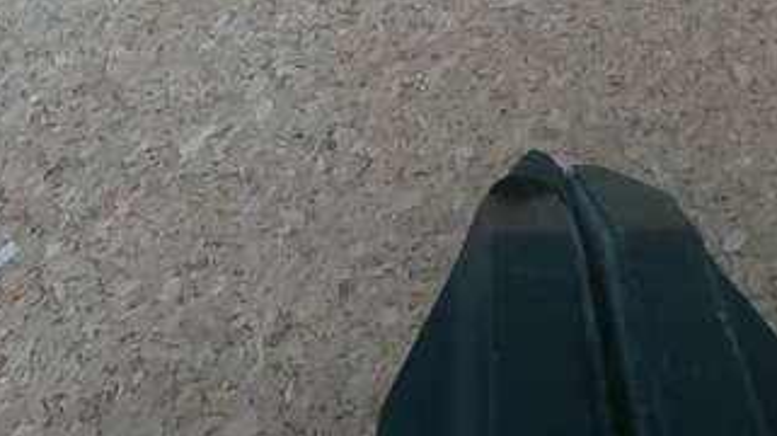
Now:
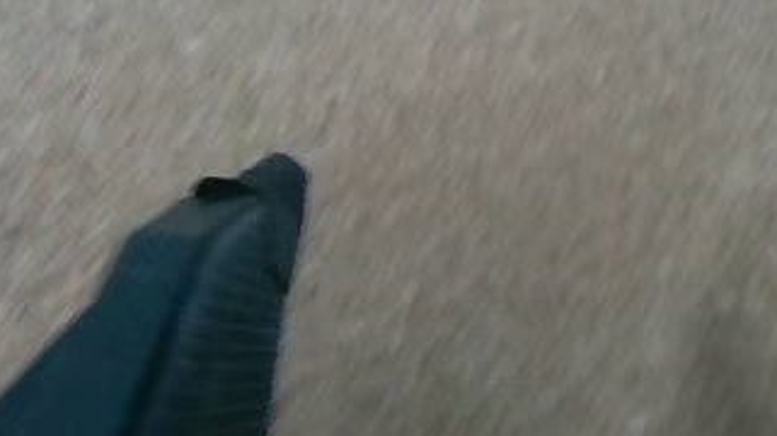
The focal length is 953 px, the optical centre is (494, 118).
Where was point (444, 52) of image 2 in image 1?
out of view
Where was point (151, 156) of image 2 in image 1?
[181, 67]
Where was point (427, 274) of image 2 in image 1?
[482, 129]
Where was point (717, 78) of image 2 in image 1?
out of view
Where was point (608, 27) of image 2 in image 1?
out of view
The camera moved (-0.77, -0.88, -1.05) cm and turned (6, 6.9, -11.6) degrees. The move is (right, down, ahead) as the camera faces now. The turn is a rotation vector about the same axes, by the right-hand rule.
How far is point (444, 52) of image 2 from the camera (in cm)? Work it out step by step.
Same point in image 1: out of view, so can't triangulate
Depth by eye ≈ 15.5 cm
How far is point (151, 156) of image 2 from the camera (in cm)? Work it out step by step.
Same point in image 1: (181, 67)
Lens distortion: small
Without the rotation = (181, 67) rotated by (-6, -6.9, 11.6) degrees = (58, 90)
Parallax in x = 58 - 151 = -93 px
Pixels from centre = 58 - 494 = -436 px
Depth = (focal length · move right - pixels from centre · move ahead) / parallax = (953 · (-0.77) - (-436) · (-1.05)) / (-93) = (-733.81 - 457.8) / (-93) = -1191.61 / (-93) = 12.8 cm
